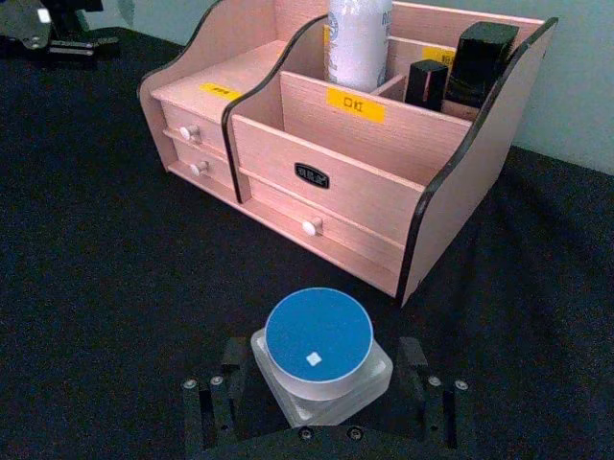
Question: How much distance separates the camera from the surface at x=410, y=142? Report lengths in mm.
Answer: Depth: 260 millimeters.

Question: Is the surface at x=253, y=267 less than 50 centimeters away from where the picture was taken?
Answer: yes

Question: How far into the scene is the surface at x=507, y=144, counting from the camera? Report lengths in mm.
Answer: Maybe 320 millimeters.

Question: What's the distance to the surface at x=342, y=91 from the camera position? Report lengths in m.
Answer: 0.274 meters or so.

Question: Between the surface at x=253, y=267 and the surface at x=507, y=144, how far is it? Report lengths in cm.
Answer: Just about 23.8 centimeters.

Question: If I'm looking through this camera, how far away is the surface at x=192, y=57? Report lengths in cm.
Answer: About 35.7 centimeters.

